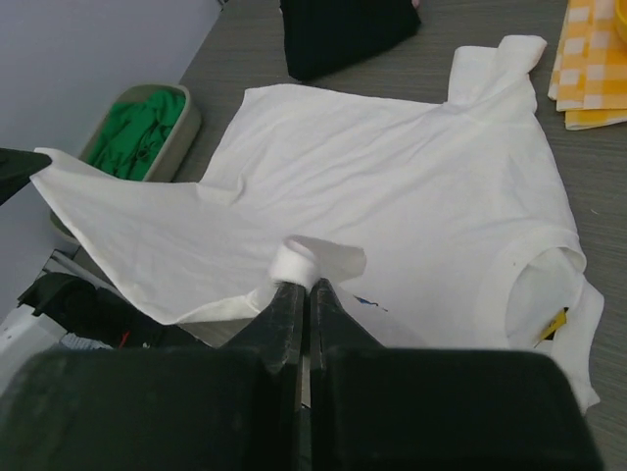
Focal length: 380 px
Q: What is the distance between the camera and the spot at x=170, y=55? Roughly is fine.
A: It's about 36 inches away.
Q: What is the distance between the camera and the spot at x=150, y=95? Roughly is fine.
A: It's about 31 inches away.
Q: What is the distance between the camera and the spot at x=414, y=251? Roughly is fine.
A: It's about 18 inches away.
Q: What is the distance between the camera and the spot at x=611, y=168? Roughly is fine.
A: It's about 16 inches away.
Q: What is the distance between the camera and the spot at x=259, y=148? Roughly is fine.
A: It's about 25 inches away.
Q: What is the distance between the camera and the spot at x=603, y=443? Roughly is fine.
A: It's about 13 inches away.
